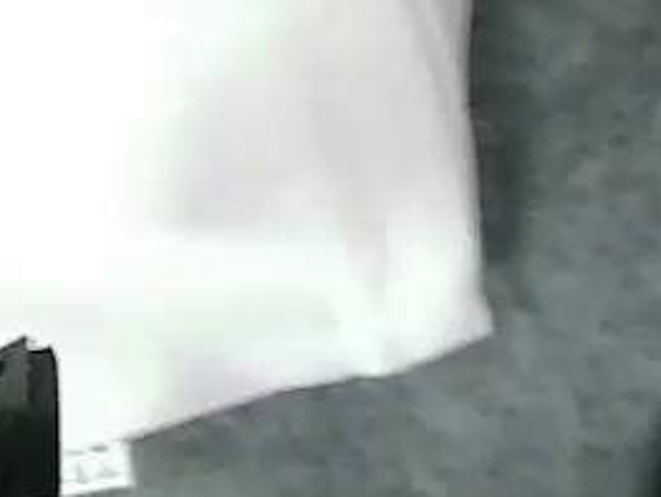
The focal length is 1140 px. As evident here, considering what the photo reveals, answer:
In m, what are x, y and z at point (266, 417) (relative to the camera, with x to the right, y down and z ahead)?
(-0.010, 0.025, 0.174)

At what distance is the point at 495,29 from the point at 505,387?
0.052m

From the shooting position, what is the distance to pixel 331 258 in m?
0.166

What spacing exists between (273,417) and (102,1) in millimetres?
67

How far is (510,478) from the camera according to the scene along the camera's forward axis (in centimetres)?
17.8

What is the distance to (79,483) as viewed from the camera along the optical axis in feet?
0.578

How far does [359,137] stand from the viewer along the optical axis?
0.525ft

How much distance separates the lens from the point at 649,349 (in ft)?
0.564

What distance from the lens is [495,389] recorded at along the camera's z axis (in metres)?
0.173

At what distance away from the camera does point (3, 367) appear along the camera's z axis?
0.124 meters

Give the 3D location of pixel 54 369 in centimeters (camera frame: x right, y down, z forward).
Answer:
(-3.1, 1.4, 12.7)

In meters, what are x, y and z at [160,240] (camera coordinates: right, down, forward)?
(-0.024, -0.001, 0.164)

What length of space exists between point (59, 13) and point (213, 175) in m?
0.031

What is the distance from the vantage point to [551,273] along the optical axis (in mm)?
168

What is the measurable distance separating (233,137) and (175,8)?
0.064 ft

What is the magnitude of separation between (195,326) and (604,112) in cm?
6.3

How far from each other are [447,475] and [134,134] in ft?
0.227

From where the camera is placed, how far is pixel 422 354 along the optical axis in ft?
0.557
